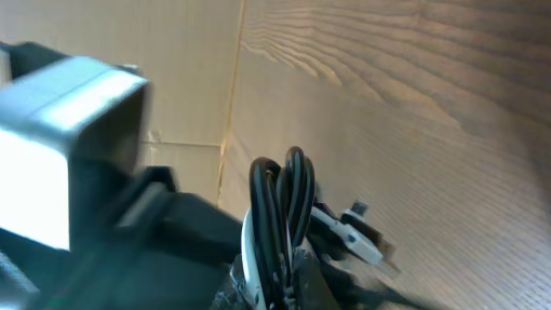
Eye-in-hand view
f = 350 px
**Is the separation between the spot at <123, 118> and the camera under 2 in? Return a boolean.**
False

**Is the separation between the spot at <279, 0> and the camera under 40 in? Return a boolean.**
True

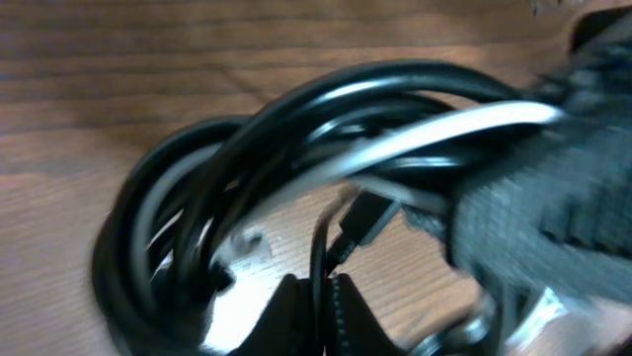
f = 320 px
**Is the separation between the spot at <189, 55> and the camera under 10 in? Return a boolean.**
True

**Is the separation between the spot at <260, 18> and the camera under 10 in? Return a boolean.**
True

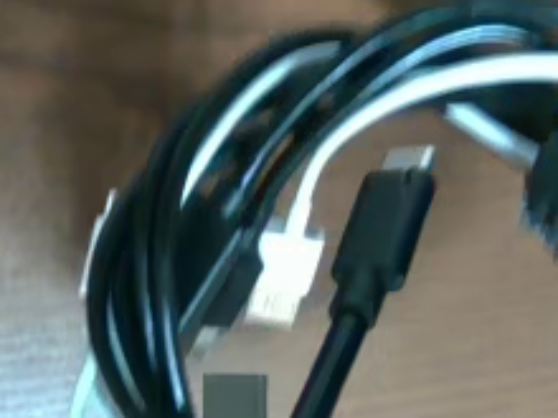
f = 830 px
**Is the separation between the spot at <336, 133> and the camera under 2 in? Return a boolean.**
False

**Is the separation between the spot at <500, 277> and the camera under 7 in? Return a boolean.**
False

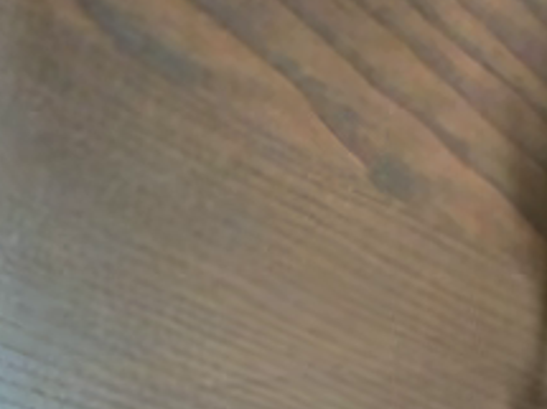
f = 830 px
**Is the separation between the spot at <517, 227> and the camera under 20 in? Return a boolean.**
True

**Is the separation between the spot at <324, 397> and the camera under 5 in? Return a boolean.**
False

